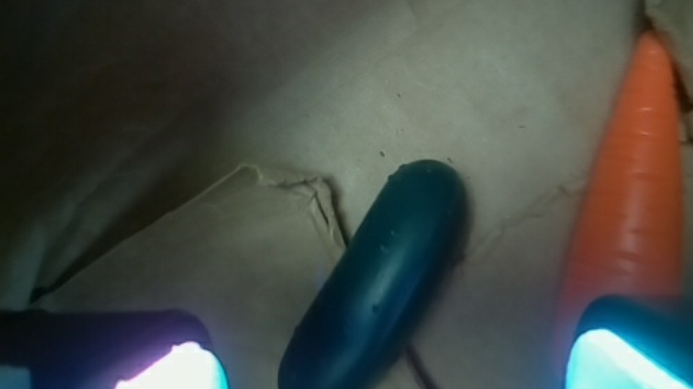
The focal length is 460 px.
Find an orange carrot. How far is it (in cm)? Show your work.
Position in the image: (624, 252)
Edges: (585, 197), (681, 217)
Apparent size = sqrt((681 - 585)^2 + (217 - 197)^2) = 98 px
Physical size: about 2.3 cm
Depth = focal length * physical size / apparent size = 460 * 2.3 / 98 = 10.8 cm
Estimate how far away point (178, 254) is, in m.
0.14
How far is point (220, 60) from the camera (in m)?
0.12
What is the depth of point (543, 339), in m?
0.13
